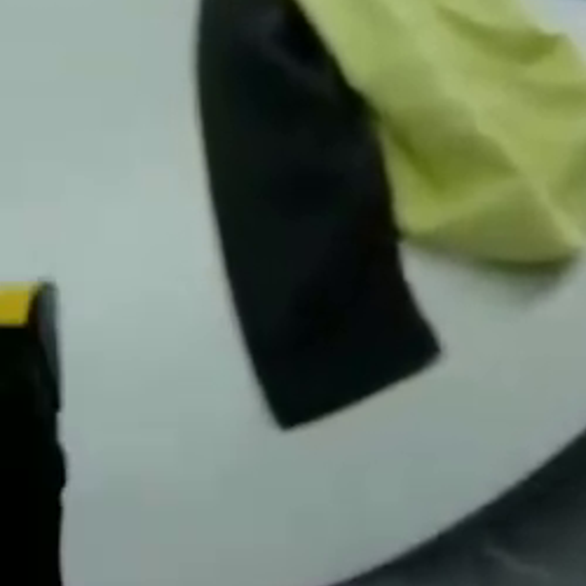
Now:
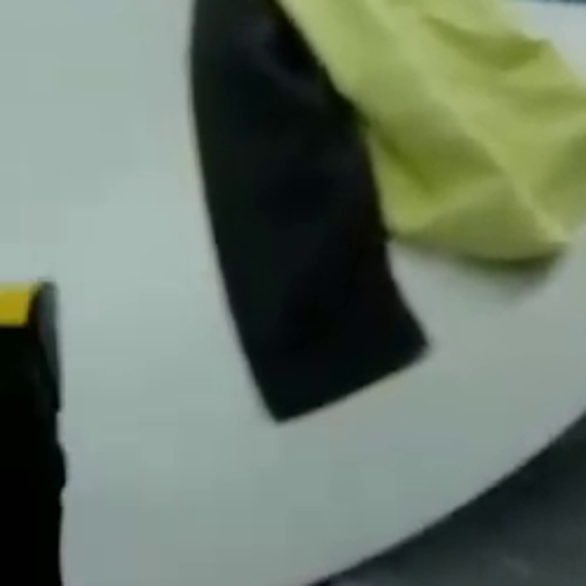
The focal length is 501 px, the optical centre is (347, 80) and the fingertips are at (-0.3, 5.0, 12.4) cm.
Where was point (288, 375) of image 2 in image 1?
[294, 379]
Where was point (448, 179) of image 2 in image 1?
[462, 177]
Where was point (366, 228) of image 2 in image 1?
[377, 227]
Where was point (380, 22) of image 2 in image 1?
[392, 12]
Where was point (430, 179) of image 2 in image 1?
[442, 177]
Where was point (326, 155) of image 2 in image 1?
[336, 150]
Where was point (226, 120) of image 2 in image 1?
[233, 112]
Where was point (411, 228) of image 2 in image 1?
[423, 229]
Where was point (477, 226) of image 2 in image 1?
[493, 227]
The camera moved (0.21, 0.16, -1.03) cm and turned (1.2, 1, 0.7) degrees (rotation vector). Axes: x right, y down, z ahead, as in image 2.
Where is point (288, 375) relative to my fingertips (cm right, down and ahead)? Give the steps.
In image 1: (294, 379)
Lens distortion: significant, but it mostly cancels in the depth
Without the rotation = (294, 379) rotated by (-1.2, -1, -0.7) degrees = (288, 395)
Parallax in y = 395 - 375 = 20 px
Pixels from centre = 395 - 80 = 315 px
Depth = (focal length × move down - pixels from centre × move ahead) / parallax = (501 × 0.16 - 315 × (-1.03)) / 20 = (80.16 - (-324.45)) / 20 = 404.61 / 20 = 20.2 cm
Right of the camera ≈ -2.7 cm
Down from the camera ≈ 13.7 cm
Offset = (right, down, depth) - fingertips = (-2.7, 13.7, 20.2) - (-0.3, 5.0, 12.4) = (-2.4, 8.7, 7.8) cm
Between the fingers? no
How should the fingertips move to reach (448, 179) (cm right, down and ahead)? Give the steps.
In image 1: (462, 177)
Lens distortion: small
Without the rotation = (462, 177) rotated by (-1.2, -1, -0.7) degrees = (455, 186)
Parallax in x = 455 - 448 = 7 px, too small to triangulate
Depth ≈ 27.5 cm
Right of the camera ≈ 5.7 cm
Down from the camera ≈ 5.6 cm
Offset = (right, down, depth) - fingertips = (5.7, 5.6, 27.5) - (-0.3, 5.0, 12.4) = (6.0, 0.6, 15.1) cm
Between the fingers? no
